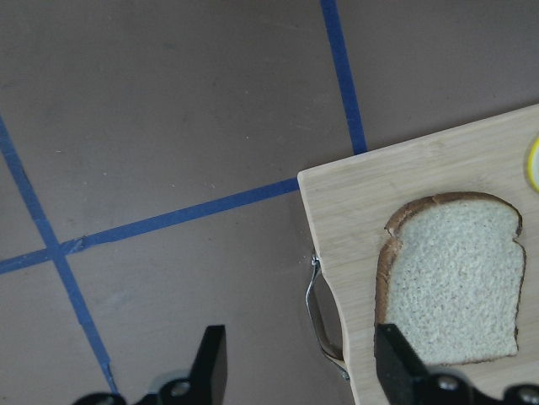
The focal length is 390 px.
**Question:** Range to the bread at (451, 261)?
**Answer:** Roughly 11 in

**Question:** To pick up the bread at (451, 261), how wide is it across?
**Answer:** Roughly 4 in

